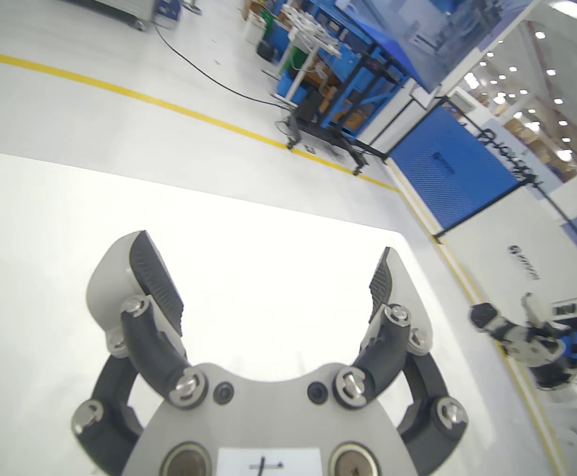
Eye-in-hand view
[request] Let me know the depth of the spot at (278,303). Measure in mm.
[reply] 364
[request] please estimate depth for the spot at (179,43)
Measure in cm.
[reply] 211.0
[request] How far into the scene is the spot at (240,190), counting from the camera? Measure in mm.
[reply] 1469
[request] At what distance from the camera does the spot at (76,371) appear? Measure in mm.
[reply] 193
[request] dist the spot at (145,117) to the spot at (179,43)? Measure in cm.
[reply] 145.3
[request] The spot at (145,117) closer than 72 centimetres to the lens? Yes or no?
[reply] No.
